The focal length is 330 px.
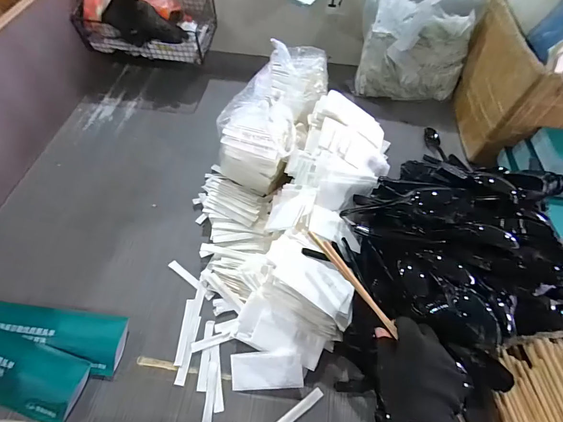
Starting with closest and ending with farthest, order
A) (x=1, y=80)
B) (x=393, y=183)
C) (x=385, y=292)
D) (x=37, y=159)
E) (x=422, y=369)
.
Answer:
1. (x=422, y=369)
2. (x=385, y=292)
3. (x=393, y=183)
4. (x=1, y=80)
5. (x=37, y=159)

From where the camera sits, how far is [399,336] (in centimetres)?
36.4

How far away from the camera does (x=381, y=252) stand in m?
0.437

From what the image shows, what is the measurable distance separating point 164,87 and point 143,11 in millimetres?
156

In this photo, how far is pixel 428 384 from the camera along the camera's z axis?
13.21 inches

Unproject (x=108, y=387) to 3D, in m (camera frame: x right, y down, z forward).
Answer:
(-0.229, 0.234, 0.431)

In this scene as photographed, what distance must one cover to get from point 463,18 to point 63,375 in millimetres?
920

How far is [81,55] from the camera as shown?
0.708 meters

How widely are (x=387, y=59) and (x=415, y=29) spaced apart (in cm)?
7.5

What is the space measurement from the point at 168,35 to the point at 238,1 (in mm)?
190

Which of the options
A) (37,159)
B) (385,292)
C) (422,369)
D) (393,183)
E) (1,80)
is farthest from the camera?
(37,159)

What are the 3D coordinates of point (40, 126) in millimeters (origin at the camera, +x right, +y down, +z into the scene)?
(-478, -167, 645)

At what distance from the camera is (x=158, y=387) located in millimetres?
433

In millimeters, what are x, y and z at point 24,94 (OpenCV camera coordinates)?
(-475, -217, 602)

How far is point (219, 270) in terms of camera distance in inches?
20.20

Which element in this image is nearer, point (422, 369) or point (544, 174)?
point (422, 369)

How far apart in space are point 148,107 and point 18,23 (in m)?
0.251

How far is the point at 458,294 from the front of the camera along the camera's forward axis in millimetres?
387

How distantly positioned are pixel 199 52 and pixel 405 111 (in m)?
0.493

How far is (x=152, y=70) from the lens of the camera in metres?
0.789

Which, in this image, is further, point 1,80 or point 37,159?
point 37,159

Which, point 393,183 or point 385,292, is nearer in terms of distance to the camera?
point 385,292

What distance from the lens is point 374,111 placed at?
77.2 centimetres
